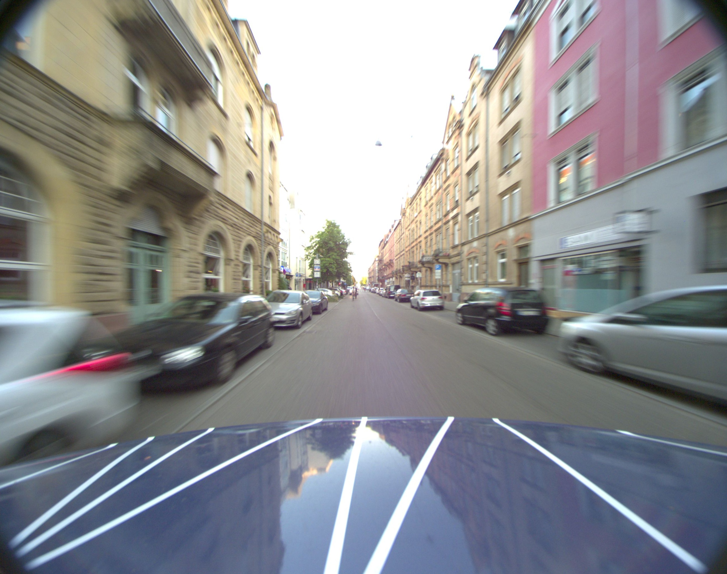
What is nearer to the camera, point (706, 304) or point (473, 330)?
point (706, 304)

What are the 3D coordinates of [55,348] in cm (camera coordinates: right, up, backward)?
(-235, -44, -193)

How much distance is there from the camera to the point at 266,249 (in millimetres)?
16418

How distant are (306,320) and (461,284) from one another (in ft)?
48.8

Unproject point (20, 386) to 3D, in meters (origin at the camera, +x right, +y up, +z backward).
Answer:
(-2.23, -0.63, -1.65)

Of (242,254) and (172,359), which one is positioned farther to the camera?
(242,254)

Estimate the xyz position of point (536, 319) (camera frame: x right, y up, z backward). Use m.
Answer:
(5.16, -0.89, -7.66)

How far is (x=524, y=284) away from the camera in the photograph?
14.7 m

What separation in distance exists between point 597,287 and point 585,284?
5.98 feet

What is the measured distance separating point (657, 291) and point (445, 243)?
19.7 metres

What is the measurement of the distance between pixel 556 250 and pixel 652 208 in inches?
156

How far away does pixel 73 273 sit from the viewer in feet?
17.5

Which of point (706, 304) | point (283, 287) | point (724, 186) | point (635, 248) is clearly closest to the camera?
point (706, 304)

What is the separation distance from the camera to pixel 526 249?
14.5 m

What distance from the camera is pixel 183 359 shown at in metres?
3.53

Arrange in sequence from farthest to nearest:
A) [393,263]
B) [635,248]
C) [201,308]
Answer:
[393,263] > [635,248] > [201,308]

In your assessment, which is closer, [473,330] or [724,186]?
[724,186]

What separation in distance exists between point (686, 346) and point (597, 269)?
8083mm

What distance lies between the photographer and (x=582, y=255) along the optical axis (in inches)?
402

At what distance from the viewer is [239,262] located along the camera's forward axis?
12739 mm

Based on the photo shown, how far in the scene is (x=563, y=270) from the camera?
1140cm

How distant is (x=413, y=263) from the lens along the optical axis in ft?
137

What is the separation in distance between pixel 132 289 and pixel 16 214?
271 cm
